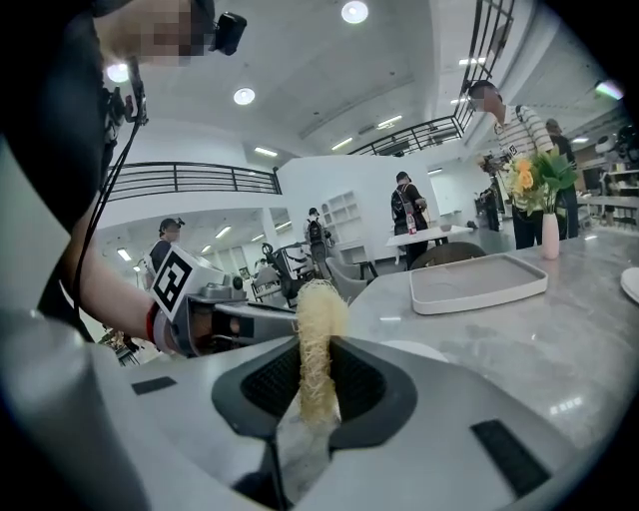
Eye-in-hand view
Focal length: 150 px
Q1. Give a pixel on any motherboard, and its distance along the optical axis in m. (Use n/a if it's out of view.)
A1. n/a

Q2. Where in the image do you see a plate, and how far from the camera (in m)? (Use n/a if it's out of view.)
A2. (420, 349), 0.180 m

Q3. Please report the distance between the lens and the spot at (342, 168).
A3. 3.346 m

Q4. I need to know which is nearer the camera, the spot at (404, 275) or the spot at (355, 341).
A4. the spot at (355, 341)

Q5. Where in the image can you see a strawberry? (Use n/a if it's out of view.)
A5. n/a

